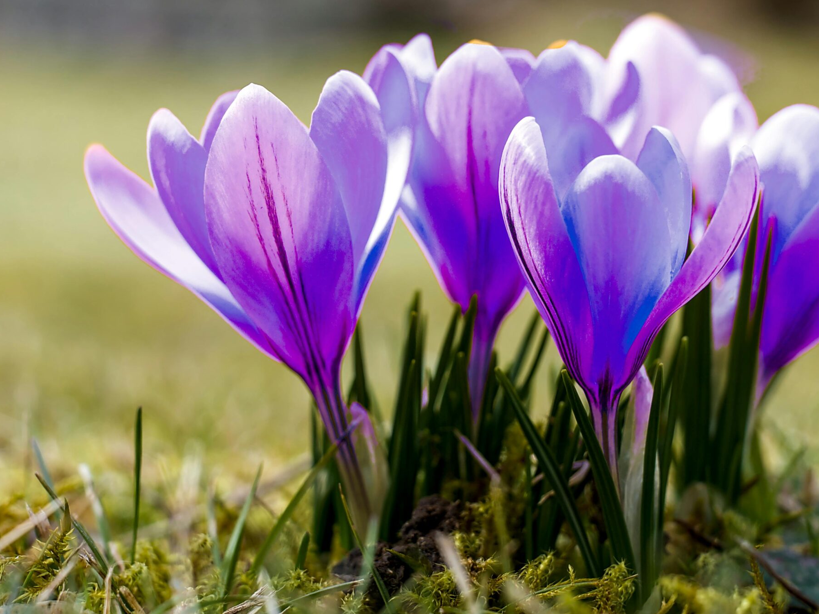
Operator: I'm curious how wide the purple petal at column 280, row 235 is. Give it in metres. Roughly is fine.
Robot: 0.02 metres
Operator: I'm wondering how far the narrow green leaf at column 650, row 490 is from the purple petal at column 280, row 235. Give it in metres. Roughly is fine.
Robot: 0.06 metres
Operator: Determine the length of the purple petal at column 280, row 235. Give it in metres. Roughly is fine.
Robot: 0.04 metres
